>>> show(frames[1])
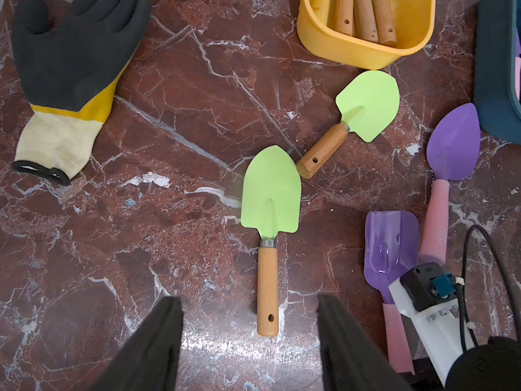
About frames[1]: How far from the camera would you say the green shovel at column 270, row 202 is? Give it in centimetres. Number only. 32.1
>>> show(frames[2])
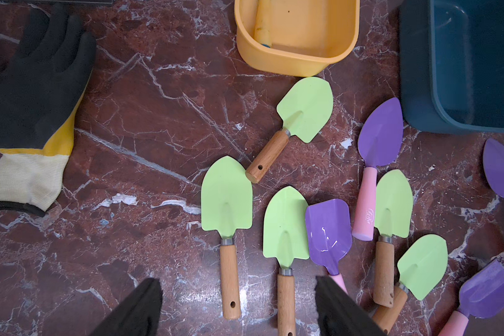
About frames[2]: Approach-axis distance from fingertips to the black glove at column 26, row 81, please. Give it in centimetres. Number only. 19.2
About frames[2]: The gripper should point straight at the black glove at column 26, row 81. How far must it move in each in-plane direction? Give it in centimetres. 23.9 to the left, then 6.5 up
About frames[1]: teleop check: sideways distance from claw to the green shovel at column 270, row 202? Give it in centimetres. 2.7 to the right
